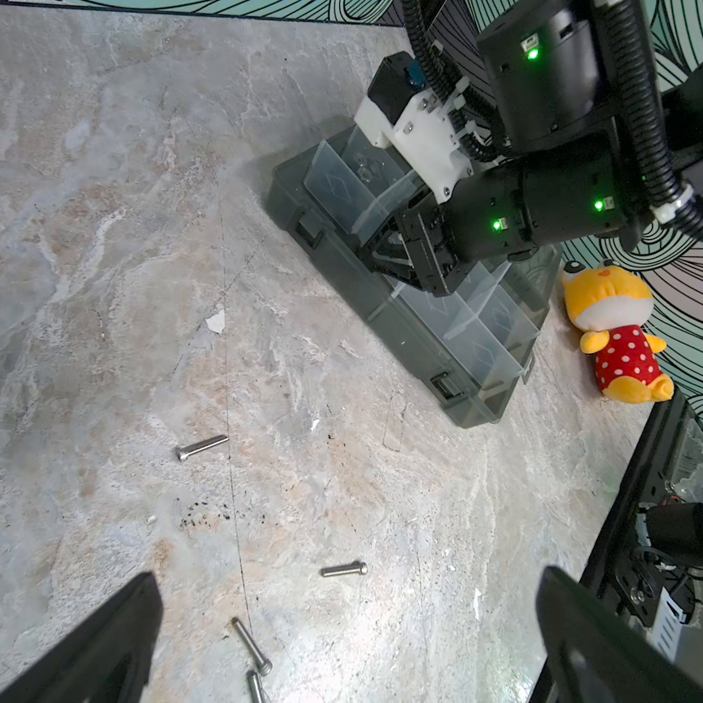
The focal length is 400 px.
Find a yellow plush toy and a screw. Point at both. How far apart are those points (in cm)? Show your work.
Yellow plush toy: pixel (607, 294), depth ≈ 52.6 cm
Screw: pixel (357, 567), depth ≈ 30.0 cm
Difference across the image ≈ 40.7 cm
Depth difference = 52.6 - 30.0 = 22.6 cm
Total distance = √(difference across the image² + depth difference²) = √(40.7² + 22.6²) = 46.6 cm
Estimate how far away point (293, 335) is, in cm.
35.2
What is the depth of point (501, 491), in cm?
40.3
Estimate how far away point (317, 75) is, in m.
0.506
